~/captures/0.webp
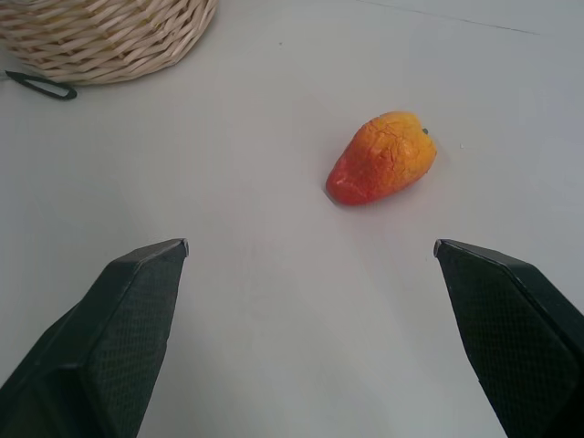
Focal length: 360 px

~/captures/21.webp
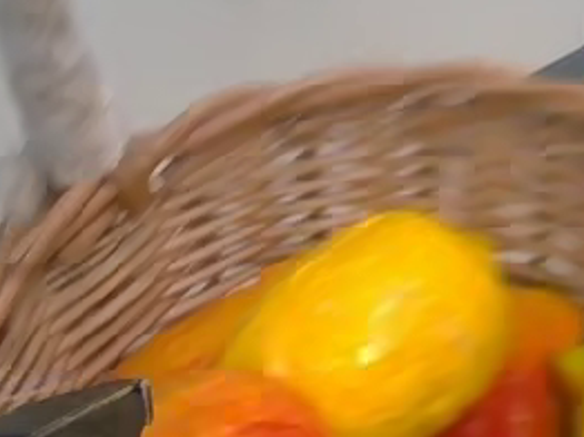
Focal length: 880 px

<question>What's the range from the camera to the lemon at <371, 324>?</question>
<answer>186 mm</answer>
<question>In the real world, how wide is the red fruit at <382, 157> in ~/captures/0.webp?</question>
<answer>44 mm</answer>
